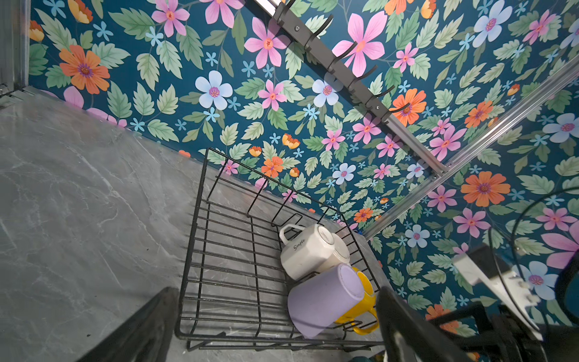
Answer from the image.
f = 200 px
- Which side of the lilac tumbler is its near side to the gripper, right or left, as the camera sees it?
- left
- If the lilac tumbler is the target, is a rightward correction in the camera view the wrong move?
- no
